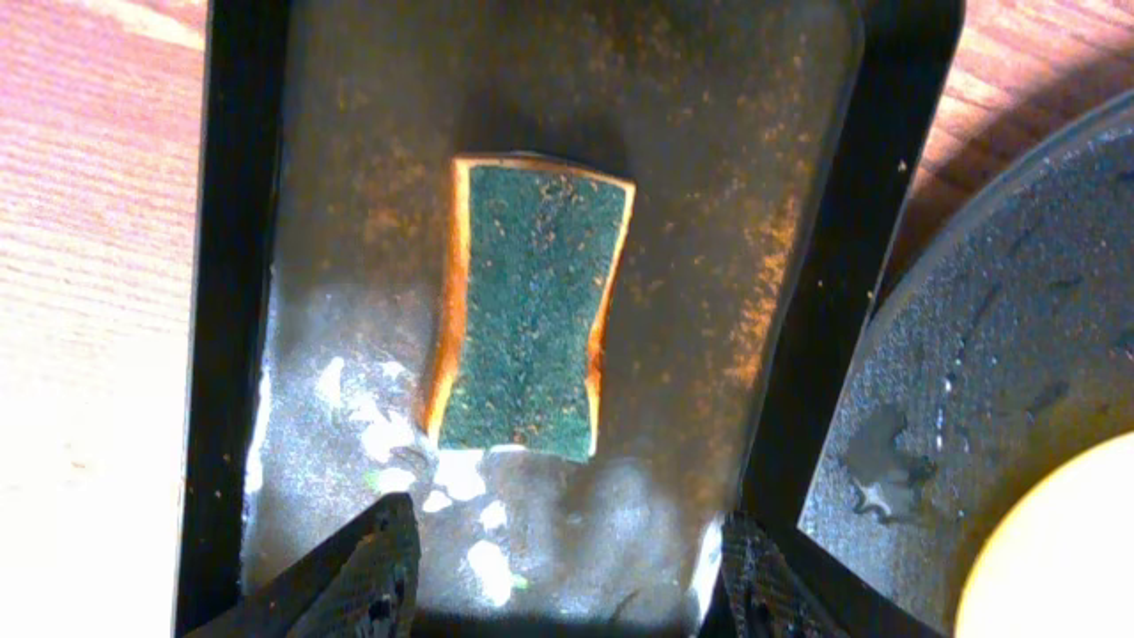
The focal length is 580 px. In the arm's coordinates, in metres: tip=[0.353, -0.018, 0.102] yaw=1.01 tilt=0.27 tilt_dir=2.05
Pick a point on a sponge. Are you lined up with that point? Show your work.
Sponge: at (541, 211)
Where the gripper would land: (530, 372)
Offset right in the image ≈ 0.003 m
Offset up in the image ≈ 0.048 m
Image right, in the arm's axes = (cos(yaw), sin(yaw)) = (cos(1.01), sin(1.01)) = (0.532, 0.847)
Image up, in the arm's axes = (-sin(yaw), cos(yaw)) = (-0.847, 0.532)
Move = offset right * image right + offset up * image up = 0.003 * (0.532, 0.847) + 0.048 * (-0.847, 0.532) = (-0.039, 0.028) m
Goal = tip + move = (0.353, -0.018) + (-0.039, 0.028) = (0.314, 0.010) m
Length of the move = sqrt((-0.039)^2 + 0.028^2) = 0.048 m
Lined up (within 0.02 m)? 0.048 >= 0.02, so no
